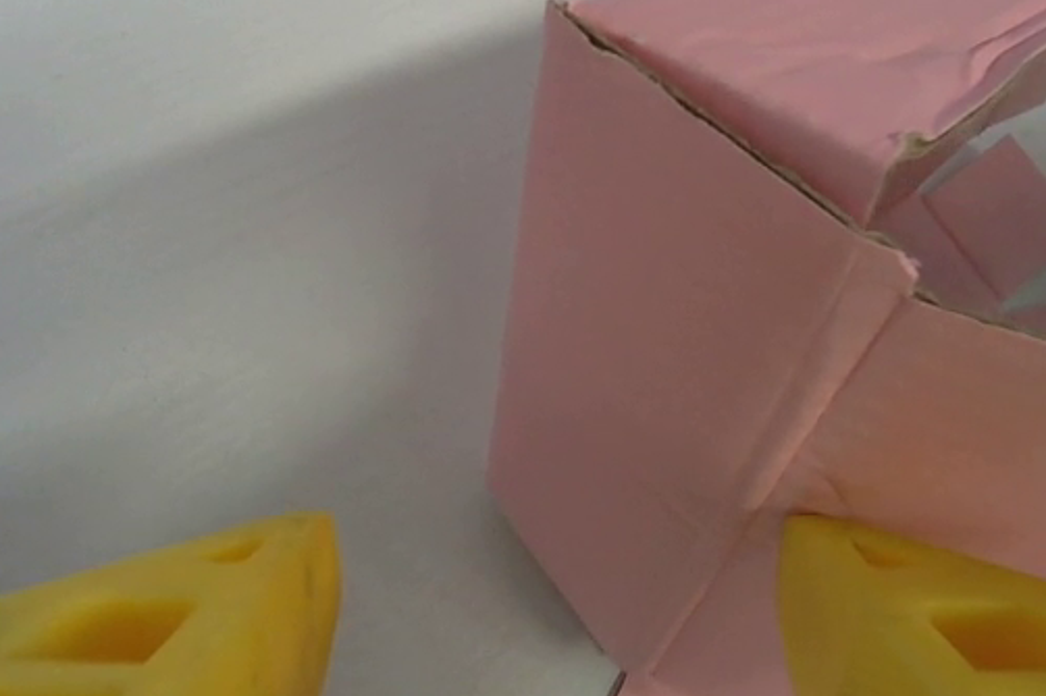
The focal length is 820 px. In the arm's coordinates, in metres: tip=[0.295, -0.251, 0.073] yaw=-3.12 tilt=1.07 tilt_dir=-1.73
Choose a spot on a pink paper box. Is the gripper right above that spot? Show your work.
Pink paper box: at (733, 358)
Spot straight below the gripper: (459, 627)
Gap right in the picture ≈ 0.009 m
Gap up in the picture ≈ 0.014 m
Picture right, in the arm's axes = (cos(yaw), sin(yaw)) = (cos(-3.12), sin(-3.12)) = (-1.000, -0.022)
Picture up, in the arm's axes = (-sin(yaw), cos(yaw)) = (0.022, -1.000)
Move = gap right × picture right + gap up × picture up = 0.009 × (-1.000, -0.022) + 0.014 × (0.022, -1.000) = (-0.009, -0.014) m
Target = tip + move = (0.295, -0.251) + (-0.009, -0.014) = (0.286, -0.265) m
Distance to move = √((-0.009)² + (-0.014)²) = 0.017 m
Lined up (within 0.02 m)? 0.017 < 0.02, so yes
